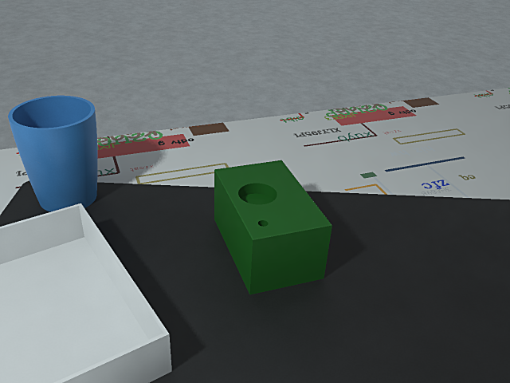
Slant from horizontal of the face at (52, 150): 86°
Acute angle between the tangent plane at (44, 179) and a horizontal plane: 83°
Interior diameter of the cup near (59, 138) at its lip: 5 cm
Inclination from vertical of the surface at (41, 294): 90°
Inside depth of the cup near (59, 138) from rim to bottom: 6 cm
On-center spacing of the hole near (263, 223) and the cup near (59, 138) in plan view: 16 cm
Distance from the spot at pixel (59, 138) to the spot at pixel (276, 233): 15 cm
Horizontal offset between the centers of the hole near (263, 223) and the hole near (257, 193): 3 cm
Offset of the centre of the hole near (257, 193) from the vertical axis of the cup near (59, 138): 15 cm
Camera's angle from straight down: 57°
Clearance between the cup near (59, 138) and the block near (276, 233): 8 cm
